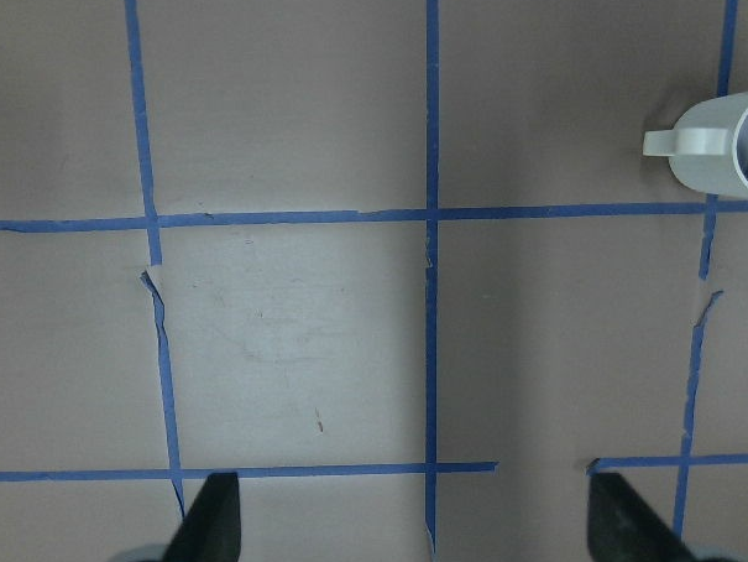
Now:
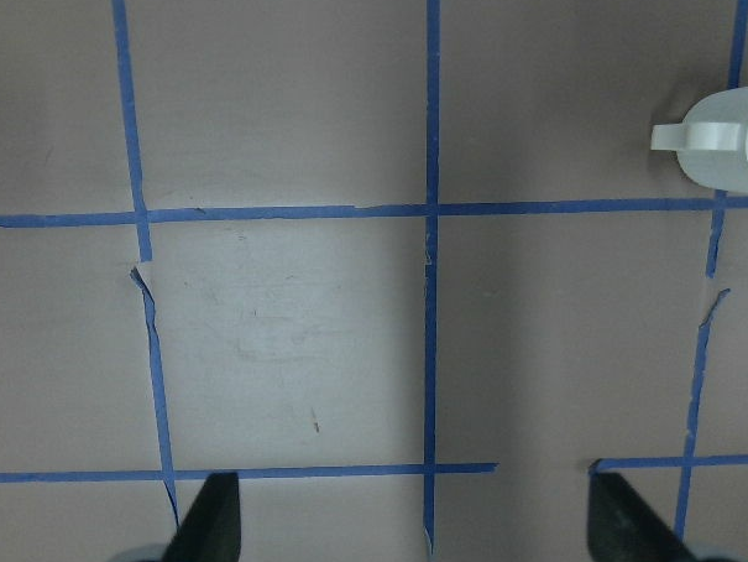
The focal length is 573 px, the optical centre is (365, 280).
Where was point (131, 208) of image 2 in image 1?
[142, 213]
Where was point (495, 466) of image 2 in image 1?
[495, 465]
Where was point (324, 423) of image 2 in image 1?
[328, 423]
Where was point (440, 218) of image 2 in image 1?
[440, 222]
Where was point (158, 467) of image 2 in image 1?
[166, 466]
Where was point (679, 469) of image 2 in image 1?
[676, 468]
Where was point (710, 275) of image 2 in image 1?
[703, 277]
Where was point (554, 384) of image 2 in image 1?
[552, 384]
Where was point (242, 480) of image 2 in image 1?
[245, 480]
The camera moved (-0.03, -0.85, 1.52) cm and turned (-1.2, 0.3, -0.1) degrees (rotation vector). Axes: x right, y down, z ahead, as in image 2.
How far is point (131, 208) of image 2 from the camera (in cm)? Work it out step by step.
In image 1: (142, 213)
Lens distortion: small
With the camera's turn undone = (142, 213) rotated by (1.2, -0.3, 0.1) degrees = (138, 200)
Shift in y = 200 − 208 = -8 px, too small to triangulate
Depth by eye ≈ 47.5 cm
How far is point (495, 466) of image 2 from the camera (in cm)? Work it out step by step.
In image 1: (495, 465)
Lens distortion: small
With the camera's turn undone = (495, 465) rotated by (1.2, -0.3, 0.1) degrees = (491, 452)
Shift in y = 452 − 466 = -14 px
Pixels from centre = 452 − 280 = 172 px
Depth = (focal length × move down − pixels from centre × move ahead) ÷ shift = (573 × (-0.85) − 172 × 1.52) ÷ (-14) = (-487.05 − 261.44) ÷ (-14) = -748.49 ÷ (-14) = 53.5 cm
